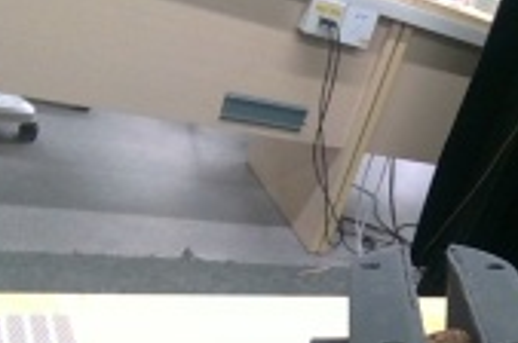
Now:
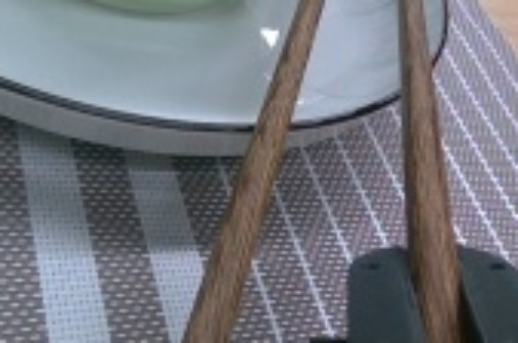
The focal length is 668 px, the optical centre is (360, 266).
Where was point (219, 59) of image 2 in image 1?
out of view
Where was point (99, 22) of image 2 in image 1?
out of view
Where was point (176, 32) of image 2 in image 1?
out of view
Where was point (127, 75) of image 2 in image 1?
out of view
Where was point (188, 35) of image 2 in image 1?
out of view
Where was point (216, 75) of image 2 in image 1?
out of view
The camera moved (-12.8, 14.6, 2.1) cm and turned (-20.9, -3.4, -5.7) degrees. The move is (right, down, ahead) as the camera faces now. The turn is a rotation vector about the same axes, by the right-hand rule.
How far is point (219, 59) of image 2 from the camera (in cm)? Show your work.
In image 1: out of view, so can't triangulate
Estimated depth ≈ 18.5 cm
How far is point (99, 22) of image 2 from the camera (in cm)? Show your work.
In image 1: out of view, so can't triangulate
Estimated depth ≈ 17.4 cm
